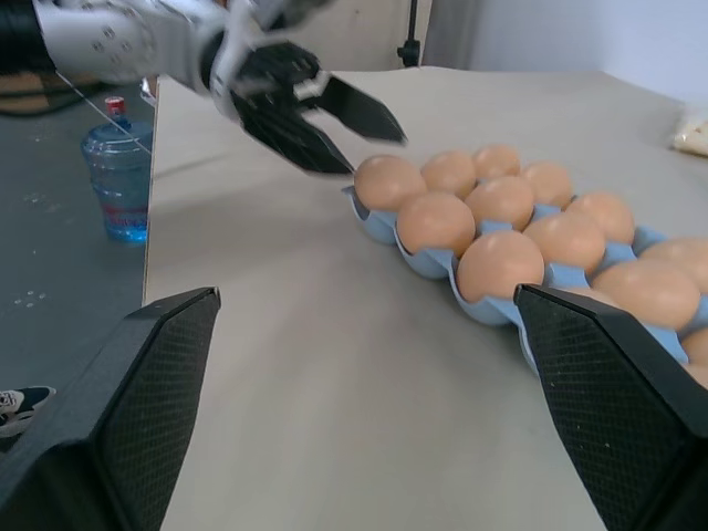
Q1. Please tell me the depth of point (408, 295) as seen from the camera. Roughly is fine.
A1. 263 mm

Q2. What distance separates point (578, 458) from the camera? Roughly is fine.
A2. 76 mm

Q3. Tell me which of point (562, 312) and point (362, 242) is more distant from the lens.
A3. point (362, 242)

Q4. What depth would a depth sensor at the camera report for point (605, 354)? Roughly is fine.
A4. 70 mm

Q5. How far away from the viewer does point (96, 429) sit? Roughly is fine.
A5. 54 mm

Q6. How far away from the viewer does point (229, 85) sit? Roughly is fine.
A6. 265 mm

